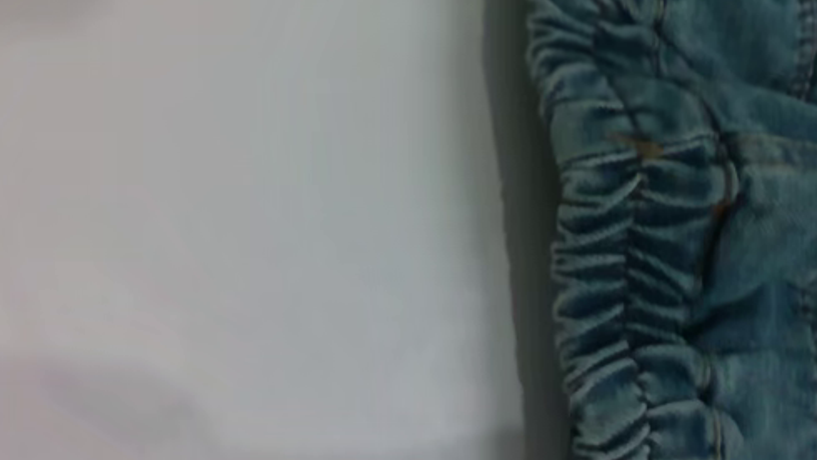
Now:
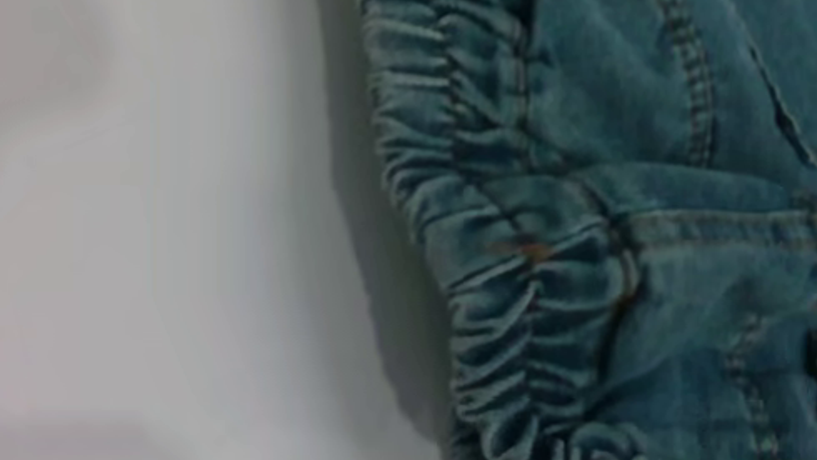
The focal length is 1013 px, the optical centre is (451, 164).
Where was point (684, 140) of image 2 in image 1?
[790, 69]
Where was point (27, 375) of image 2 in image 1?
[233, 164]
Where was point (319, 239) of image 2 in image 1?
[472, 98]
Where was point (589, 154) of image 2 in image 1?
[710, 66]
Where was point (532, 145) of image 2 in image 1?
[662, 47]
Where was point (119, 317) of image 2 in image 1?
[308, 130]
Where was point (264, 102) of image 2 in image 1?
out of view
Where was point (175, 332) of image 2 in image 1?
[352, 154]
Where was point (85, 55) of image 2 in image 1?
out of view
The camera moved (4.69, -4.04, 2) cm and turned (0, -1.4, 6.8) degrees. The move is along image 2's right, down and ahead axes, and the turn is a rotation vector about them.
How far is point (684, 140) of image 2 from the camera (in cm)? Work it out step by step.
In image 1: (790, 69)
Lens distortion: small
Without the rotation = (790, 69) rotated by (0, 1.4, -6.8) degrees = (804, 27)
Shift in x = 804 - 684 = 120 px
Pixels from centre = 804 - 451 = 353 px
Depth = (focal length * move right - pixels from centre * move ahead) / shift = (1013 * 4.69 - 353 * 2) / 120 = (4750.97 - 706) / 120 = 4044.97 / 120 = 33.7 cm
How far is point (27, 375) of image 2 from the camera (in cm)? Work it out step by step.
In image 1: (233, 164)
Lens distortion: small
Without the rotation = (233, 164) rotated by (0, 1.4, -6.8) degrees = (260, 188)
Shift in x = 260 - 27 = 233 px
Pixels from centre = 260 - 451 = -191 px
Depth = (focal length * move right - pixels from centre * move ahead) / shift = (1013 * 4.69 - (-191) * 2) / 233 = (4750.97 - (-382)) / 233 = 5132.97 / 233 = 22.0 cm
